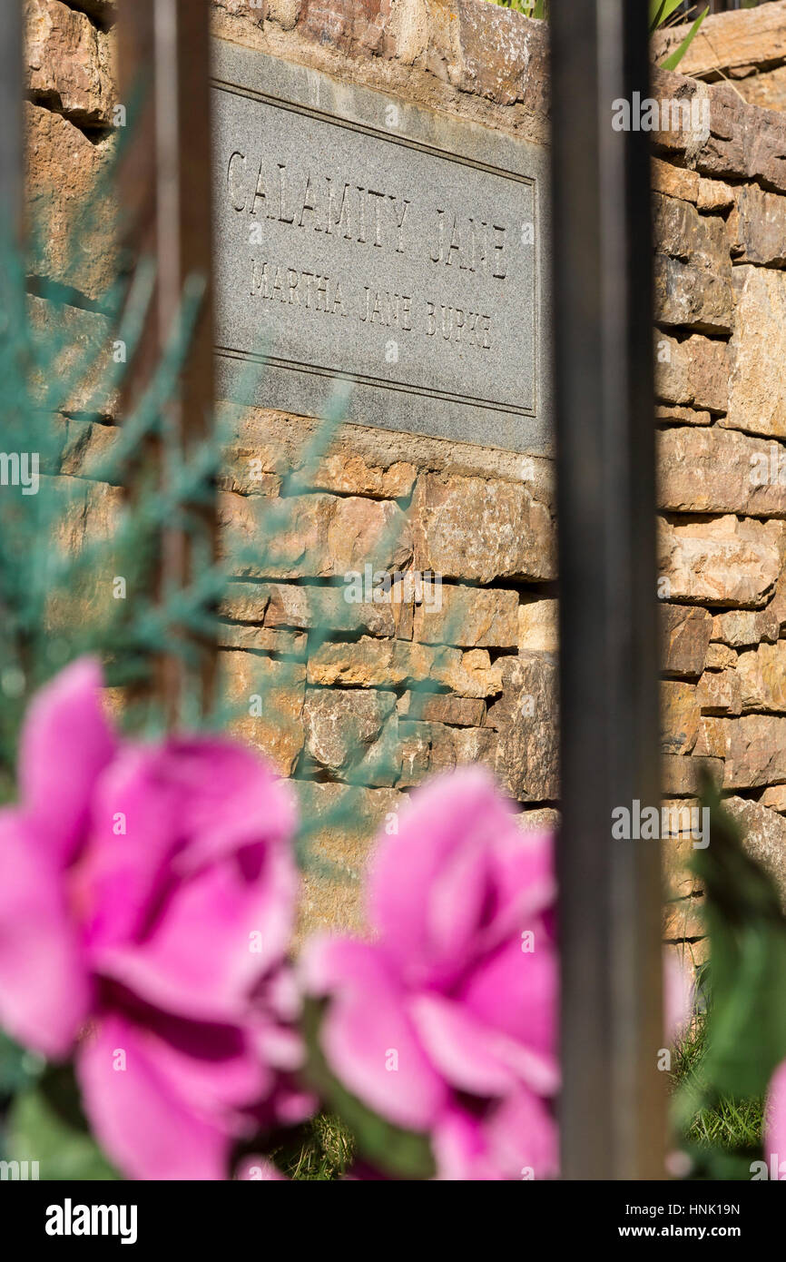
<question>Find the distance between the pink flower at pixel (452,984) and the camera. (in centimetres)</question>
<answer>The pink flower at pixel (452,984) sits about 49.2 cm away.</answer>
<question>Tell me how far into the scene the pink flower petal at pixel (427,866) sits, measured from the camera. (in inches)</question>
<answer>Depth: 19.2 in.</answer>
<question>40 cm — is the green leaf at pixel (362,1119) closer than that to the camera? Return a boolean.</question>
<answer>False</answer>
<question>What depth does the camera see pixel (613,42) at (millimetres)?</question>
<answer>Maybe 476 mm.</answer>
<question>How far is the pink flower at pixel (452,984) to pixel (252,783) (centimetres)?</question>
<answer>Straight line: 6.8 cm.</answer>
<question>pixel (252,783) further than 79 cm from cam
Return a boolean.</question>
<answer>False</answer>
